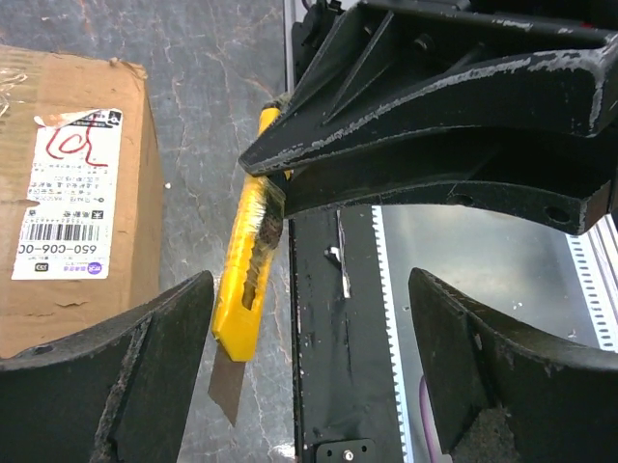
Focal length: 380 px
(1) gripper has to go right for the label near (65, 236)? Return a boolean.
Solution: false
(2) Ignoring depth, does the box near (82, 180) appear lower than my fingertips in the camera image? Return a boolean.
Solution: false
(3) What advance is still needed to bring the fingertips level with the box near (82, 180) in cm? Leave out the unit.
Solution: 10.8
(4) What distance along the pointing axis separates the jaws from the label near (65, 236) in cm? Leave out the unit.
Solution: 6.9
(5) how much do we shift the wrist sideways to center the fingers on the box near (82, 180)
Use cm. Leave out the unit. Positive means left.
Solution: +15.4
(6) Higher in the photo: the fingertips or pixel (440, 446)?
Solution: the fingertips
